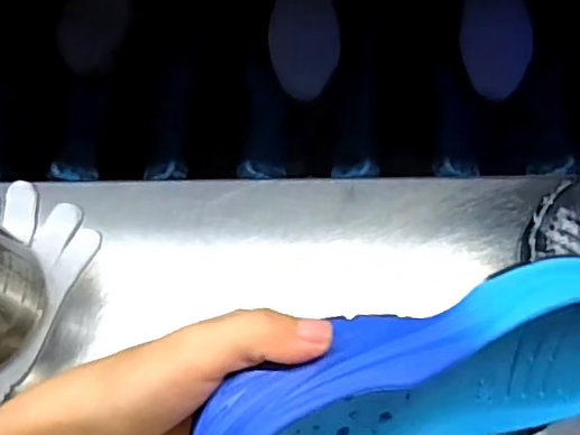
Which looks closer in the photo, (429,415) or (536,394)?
(429,415)

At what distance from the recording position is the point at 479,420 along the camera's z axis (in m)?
0.308

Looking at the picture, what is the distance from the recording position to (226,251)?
1.871ft

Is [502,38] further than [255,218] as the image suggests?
Yes

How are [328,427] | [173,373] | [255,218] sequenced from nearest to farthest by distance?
[173,373], [328,427], [255,218]

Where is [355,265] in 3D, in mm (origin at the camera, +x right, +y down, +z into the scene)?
(56, 41, 556)

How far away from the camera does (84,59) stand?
0.645 metres

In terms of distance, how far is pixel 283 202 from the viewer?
574 mm

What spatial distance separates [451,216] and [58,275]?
34.4 centimetres

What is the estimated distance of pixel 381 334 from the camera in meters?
0.253

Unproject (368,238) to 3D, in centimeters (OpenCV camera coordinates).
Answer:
(6.8, 1.8, 56.2)

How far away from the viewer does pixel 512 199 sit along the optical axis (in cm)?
55.6

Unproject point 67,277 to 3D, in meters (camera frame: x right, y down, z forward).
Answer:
(-0.193, 0.052, 0.569)

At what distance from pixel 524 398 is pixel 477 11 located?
1.515 ft

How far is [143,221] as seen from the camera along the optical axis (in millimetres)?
582

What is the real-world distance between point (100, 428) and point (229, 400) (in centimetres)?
4.9

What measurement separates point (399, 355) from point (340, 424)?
44mm

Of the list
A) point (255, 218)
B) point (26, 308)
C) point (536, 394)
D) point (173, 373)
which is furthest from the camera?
point (255, 218)

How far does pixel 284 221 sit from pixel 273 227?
0.011 metres

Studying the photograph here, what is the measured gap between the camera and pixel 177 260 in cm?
57.1

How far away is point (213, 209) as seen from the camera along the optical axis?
579mm

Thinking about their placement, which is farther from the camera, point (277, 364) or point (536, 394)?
point (536, 394)

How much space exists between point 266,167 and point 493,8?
11.24 inches
